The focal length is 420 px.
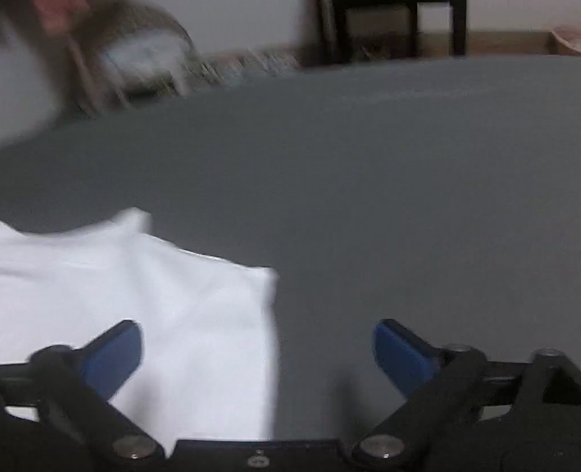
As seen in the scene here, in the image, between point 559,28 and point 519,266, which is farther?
point 559,28

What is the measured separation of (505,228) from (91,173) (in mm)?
329

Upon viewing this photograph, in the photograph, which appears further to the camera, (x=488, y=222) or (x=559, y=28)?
(x=559, y=28)

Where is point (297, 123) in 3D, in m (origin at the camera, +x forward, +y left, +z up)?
(0.347, -0.006, 0.093)

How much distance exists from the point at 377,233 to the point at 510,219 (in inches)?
3.50

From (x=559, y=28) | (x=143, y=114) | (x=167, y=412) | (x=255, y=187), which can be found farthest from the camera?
(x=559, y=28)

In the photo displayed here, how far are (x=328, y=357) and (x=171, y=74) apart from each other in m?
1.147

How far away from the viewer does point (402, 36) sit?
1.462 metres

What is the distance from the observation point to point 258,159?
319mm

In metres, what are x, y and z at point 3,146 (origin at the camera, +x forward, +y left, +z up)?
(0.422, 0.345, 0.108)

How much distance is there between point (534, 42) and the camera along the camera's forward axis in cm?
146.2

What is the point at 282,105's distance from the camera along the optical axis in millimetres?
372

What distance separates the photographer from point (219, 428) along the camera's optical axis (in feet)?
0.590

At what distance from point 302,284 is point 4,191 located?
1.046 ft

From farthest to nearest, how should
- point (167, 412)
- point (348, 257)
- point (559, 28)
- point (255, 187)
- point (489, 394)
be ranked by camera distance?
1. point (559, 28)
2. point (255, 187)
3. point (348, 257)
4. point (167, 412)
5. point (489, 394)

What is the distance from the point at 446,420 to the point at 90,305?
22.9 centimetres

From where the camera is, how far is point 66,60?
4.511ft

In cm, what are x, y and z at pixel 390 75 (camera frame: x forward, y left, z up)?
(38.8, -9.9, 15.5)

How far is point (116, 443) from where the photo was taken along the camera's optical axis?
0.186 feet

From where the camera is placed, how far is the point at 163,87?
1.156m

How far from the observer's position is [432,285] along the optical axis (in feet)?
0.735

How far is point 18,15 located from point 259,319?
151.3cm

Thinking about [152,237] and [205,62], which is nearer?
[152,237]
